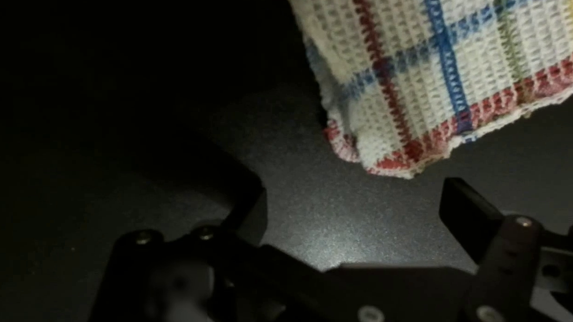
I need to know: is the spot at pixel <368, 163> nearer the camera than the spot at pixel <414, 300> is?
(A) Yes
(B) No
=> (B) No
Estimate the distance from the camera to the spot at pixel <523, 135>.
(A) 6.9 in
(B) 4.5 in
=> (A) 6.9 in
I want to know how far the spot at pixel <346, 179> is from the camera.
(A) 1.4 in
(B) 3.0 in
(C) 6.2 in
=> (C) 6.2 in
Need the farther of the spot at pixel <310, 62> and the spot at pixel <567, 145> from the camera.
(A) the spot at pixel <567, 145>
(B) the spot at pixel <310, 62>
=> (A) the spot at pixel <567, 145>
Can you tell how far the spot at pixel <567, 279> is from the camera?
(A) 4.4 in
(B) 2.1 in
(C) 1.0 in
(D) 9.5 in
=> (A) 4.4 in
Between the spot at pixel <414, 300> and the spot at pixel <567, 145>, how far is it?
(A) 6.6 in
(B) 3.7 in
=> (A) 6.6 in
